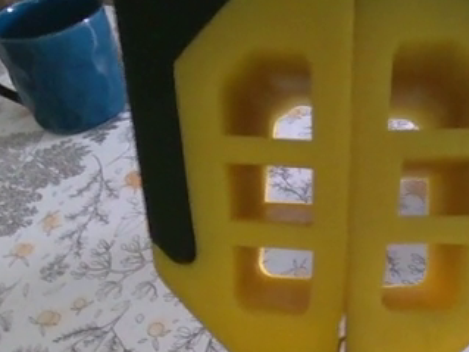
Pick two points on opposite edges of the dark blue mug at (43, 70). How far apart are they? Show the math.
True span ≈ 11.0 cm
Endpoints: (20, 1), (64, 132)
Span in the image = √((64 − 20)² + (132 − 1)²) = 138 px
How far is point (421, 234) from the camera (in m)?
0.07
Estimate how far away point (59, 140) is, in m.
0.47
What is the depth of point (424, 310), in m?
0.08
